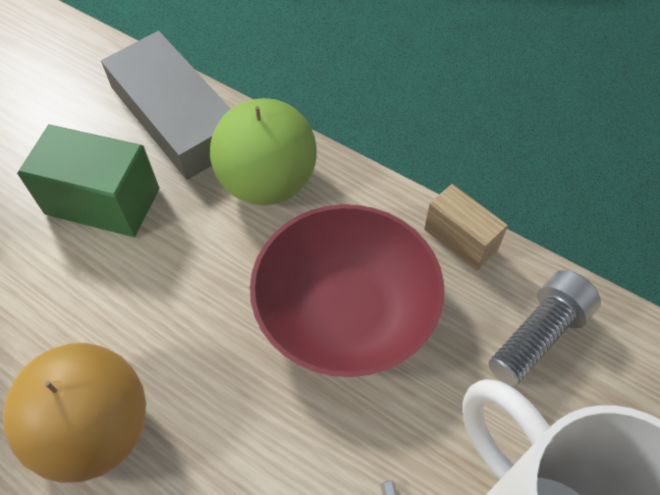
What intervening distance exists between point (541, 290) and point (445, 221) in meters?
0.068

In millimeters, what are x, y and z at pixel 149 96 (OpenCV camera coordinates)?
(-124, -104, 465)

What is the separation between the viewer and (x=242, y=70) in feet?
4.647

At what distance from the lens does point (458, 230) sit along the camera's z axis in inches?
16.12

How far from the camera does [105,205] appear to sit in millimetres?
410

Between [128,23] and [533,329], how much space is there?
4.473 ft

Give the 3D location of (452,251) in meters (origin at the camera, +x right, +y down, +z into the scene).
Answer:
(0.077, 0.003, 0.432)

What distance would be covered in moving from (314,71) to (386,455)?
115.0 centimetres

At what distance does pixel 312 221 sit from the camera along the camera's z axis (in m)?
0.414

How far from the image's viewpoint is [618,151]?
129.6cm

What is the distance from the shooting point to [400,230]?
16.10 inches

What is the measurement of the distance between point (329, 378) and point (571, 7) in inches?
53.61

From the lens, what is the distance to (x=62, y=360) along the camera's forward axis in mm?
330

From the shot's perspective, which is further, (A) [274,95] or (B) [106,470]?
(A) [274,95]

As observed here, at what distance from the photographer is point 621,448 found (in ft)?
0.950

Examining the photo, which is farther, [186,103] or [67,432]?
[186,103]

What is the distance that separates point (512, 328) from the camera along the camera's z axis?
15.93 inches

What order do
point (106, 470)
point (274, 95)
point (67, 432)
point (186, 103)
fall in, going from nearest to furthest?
1. point (67, 432)
2. point (106, 470)
3. point (186, 103)
4. point (274, 95)

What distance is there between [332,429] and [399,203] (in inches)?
6.15

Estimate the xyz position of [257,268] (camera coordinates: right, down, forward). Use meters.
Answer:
(-0.042, 0.012, 0.392)

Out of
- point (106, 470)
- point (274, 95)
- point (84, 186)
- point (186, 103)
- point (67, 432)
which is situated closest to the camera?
point (67, 432)

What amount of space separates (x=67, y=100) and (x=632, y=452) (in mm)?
432
